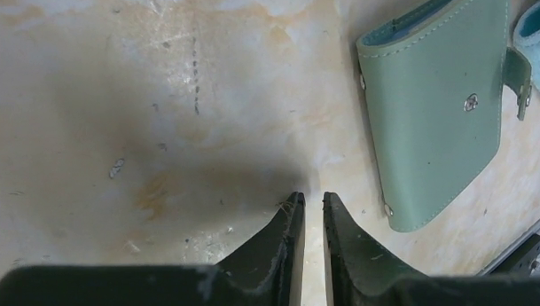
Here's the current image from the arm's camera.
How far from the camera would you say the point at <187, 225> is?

13 cm

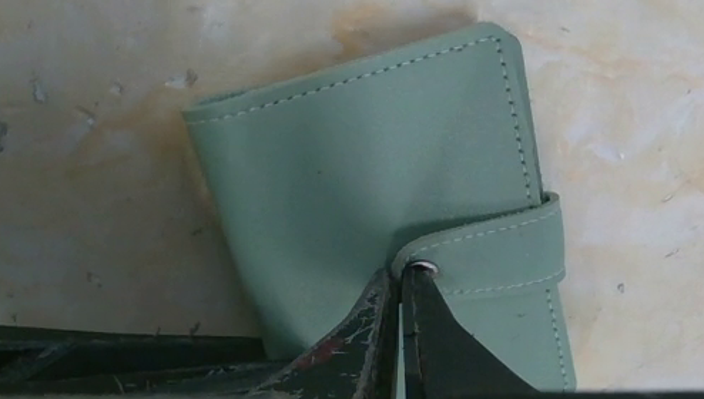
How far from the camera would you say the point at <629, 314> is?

18 cm

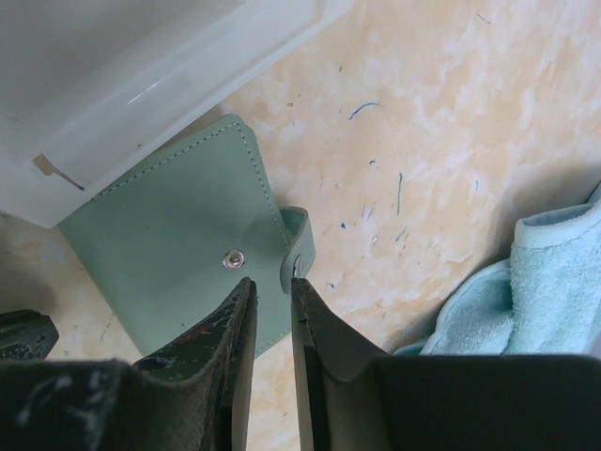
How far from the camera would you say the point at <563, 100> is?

28 cm

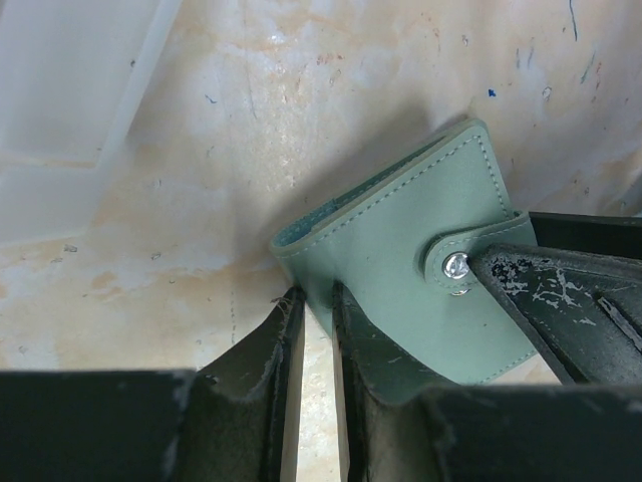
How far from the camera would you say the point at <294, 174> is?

13 cm

